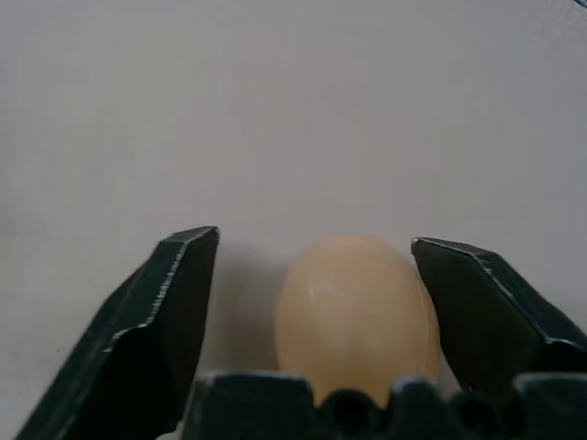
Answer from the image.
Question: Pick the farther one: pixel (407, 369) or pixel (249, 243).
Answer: pixel (249, 243)

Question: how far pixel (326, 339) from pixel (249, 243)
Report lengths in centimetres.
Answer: 4.5

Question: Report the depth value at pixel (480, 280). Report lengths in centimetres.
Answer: 7.0

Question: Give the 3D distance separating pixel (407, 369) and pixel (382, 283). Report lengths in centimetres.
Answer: 1.9

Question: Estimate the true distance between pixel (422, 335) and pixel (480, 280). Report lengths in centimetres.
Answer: 2.0

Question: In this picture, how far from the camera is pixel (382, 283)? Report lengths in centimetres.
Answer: 8.4

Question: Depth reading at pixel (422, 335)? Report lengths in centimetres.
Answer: 8.1

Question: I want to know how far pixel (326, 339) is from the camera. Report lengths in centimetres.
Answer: 7.9

